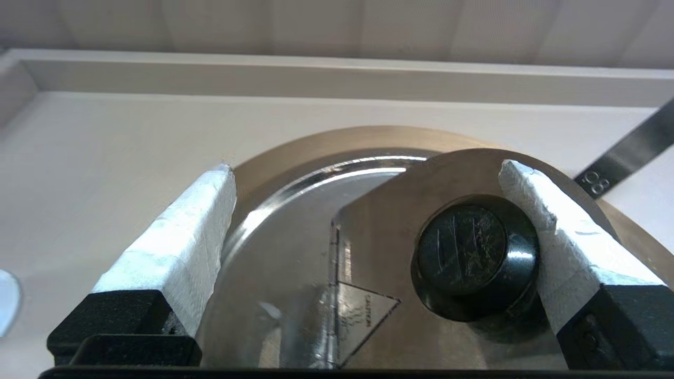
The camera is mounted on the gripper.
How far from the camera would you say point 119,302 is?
67 mm
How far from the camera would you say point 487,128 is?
285 mm
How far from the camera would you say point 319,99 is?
301 mm
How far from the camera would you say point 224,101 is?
292 mm
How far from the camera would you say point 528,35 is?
289 mm
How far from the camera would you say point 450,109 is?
298 mm
